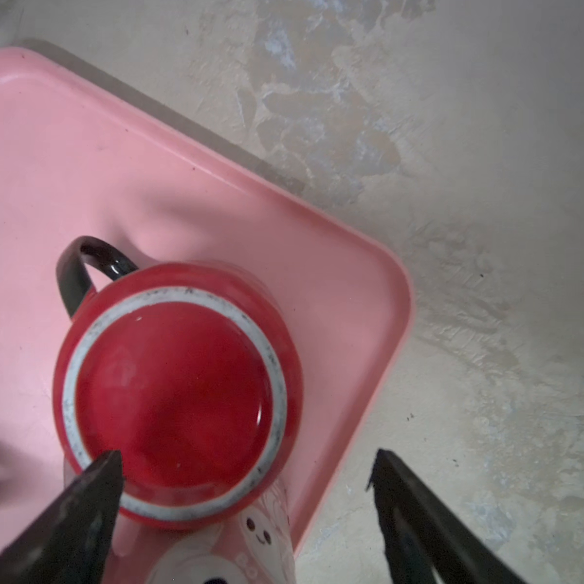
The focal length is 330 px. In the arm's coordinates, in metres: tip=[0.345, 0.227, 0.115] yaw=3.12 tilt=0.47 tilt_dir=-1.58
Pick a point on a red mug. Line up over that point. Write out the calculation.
Red mug: pixel (176, 386)
Going straight down, the gripper lands at: (244, 460)
Gap right in the picture: about -0.021 m
Gap up in the picture: about 0.022 m
Picture right, in the arm's axes = (cos(yaw), sin(yaw)) = (cos(3.12), sin(3.12)) = (-1.000, 0.022)
Picture up, in the arm's axes = (-sin(yaw), cos(yaw)) = (-0.022, -1.000)
Move = gap right * picture right + gap up * picture up = -0.021 * (-1.000, 0.022) + 0.022 * (-0.022, -1.000) = (0.021, -0.022) m
Goal = tip + move = (0.345, 0.227) + (0.021, -0.022) = (0.366, 0.205) m
Length of the move = sqrt(0.021^2 + (-0.022)^2) = 0.030 m
Lined up already (within 0.02 m)? 0.030 >= 0.02, so no
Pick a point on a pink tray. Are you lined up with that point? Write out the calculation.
Pink tray: pixel (46, 165)
Going straight down, the gripper lands at: (244, 460)
Gap right in the picture: about -0.111 m
Gap up in the picture: about 0.115 m
Picture right, in the arm's axes = (cos(yaw), sin(yaw)) = (cos(3.12), sin(3.12)) = (-1.000, 0.022)
Picture up, in the arm's axes = (-sin(yaw), cos(yaw)) = (-0.022, -1.000)
Move = gap right * picture right + gap up * picture up = -0.111 * (-1.000, 0.022) + 0.115 * (-0.022, -1.000) = (0.108, -0.117) m
Goal = tip + move = (0.345, 0.227) + (0.108, -0.117) = (0.453, 0.110) m
Length of the move = sqrt(0.108^2 + (-0.117)^2) = 0.159 m
Lined up (within 0.02 m)? 0.159 >= 0.02, so no
